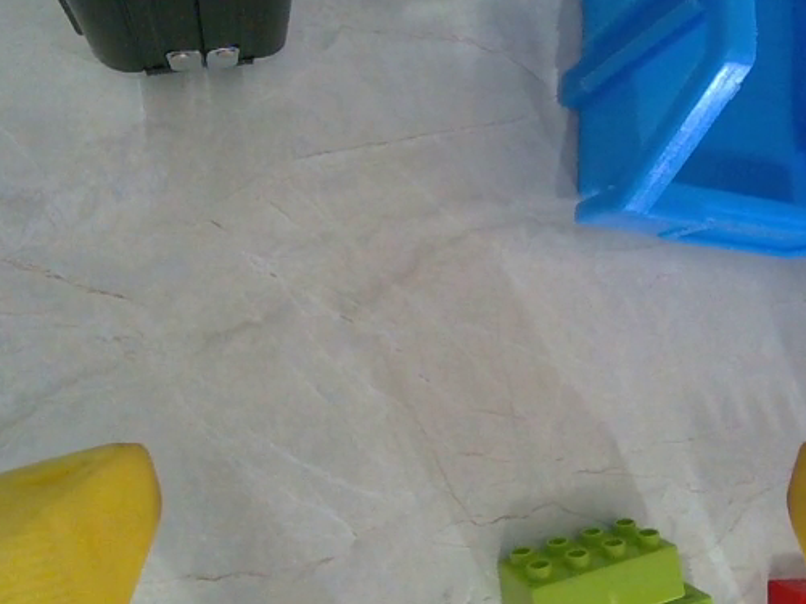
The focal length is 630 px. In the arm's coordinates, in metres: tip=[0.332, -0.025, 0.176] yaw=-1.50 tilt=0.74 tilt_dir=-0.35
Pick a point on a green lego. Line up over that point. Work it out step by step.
Green lego: pixel (597, 577)
Going straight down, the gripper lands at: (323, 415)
Error right in the picture ≈ 0.097 m
Error up in the picture ≈ -0.058 m
Picture right, in the arm's axes = (cos(yaw), sin(yaw)) = (cos(-1.50), sin(-1.50)) = (0.071, -0.997)
Picture up, in the arm's axes = (-sin(yaw), cos(yaw)) = (0.997, 0.071)
Move = error right * picture right + error up * picture up = 0.097 * (0.071, -0.997) + (-0.058) * (0.997, 0.071) = (-0.051, -0.101) m
New position = tip + move = (0.332, -0.025) + (-0.051, -0.101) = (0.281, -0.126) m
Distance to move = sqrt((-0.051)^2 + (-0.101)^2) = 0.113 m
Already lined up (within 0.02 m)? 0.113 >= 0.02, so no
